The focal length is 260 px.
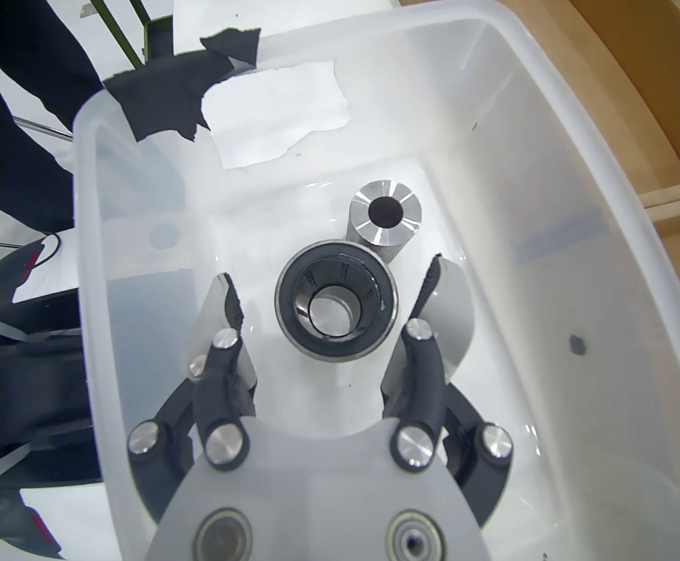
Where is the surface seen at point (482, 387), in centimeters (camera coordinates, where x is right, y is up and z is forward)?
(10.1, -7.4, 15.8)

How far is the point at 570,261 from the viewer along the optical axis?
113 mm

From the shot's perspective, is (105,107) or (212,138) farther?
(212,138)

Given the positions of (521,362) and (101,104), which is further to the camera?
(521,362)

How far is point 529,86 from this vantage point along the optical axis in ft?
0.358

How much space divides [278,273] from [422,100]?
0.147 metres

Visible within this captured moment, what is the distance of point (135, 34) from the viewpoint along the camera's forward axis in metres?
1.136

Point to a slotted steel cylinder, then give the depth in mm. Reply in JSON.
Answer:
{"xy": [385, 224], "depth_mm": 137}

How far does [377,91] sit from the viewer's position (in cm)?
13.7

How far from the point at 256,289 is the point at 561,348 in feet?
0.609

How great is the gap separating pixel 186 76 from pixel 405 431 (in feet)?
0.490

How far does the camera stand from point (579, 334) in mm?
115

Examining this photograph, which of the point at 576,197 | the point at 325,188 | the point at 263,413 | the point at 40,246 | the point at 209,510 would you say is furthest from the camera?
the point at 40,246

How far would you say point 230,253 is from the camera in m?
0.186

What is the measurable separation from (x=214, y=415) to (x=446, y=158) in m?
0.217

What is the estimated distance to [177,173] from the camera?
0.157m

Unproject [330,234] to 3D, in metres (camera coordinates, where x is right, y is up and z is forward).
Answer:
(0.002, 0.028, 0.186)

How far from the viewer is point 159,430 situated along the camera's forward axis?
0.067 m

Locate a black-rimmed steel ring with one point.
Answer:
(296, 319)
